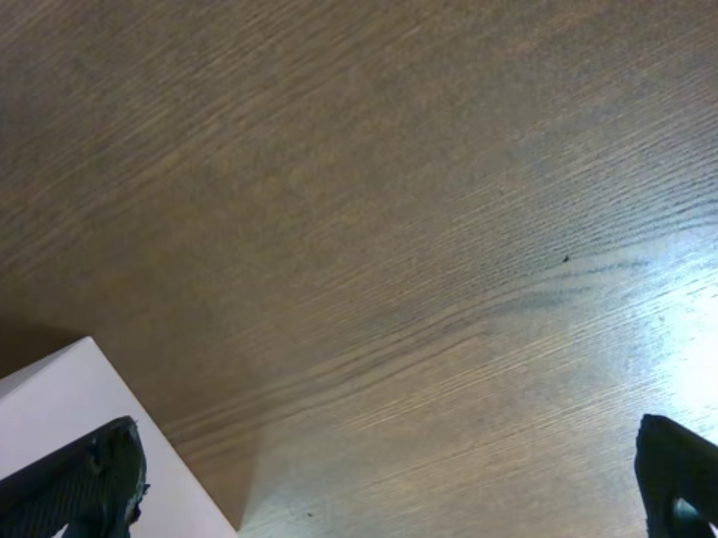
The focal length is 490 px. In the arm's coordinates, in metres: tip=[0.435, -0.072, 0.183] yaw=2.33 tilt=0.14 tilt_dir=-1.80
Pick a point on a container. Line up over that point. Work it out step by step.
Container: at (38, 404)
Spot straight below the gripper: (405, 226)
Error right in the image ~ -0.197 m
Error up in the image ~ -0.090 m
Image right, in the arm's axes = (cos(yaw), sin(yaw)) = (cos(2.33), sin(2.33)) = (-0.688, 0.725)
Image up, in the arm's axes = (-sin(yaw), cos(yaw)) = (-0.725, -0.688)
Move = error right * image right + error up * image up = -0.197 * (-0.688, 0.725) + (-0.090) * (-0.725, -0.688) = (0.201, -0.081) m
Goal = tip + move = (0.435, -0.072) + (0.201, -0.081) = (0.636, -0.153) m
Length of the move = sqrt(0.201**2 + (-0.081)**2) = 0.217 m
Lined up before the move (within 0.02 m)? 0.217 >= 0.02, so no
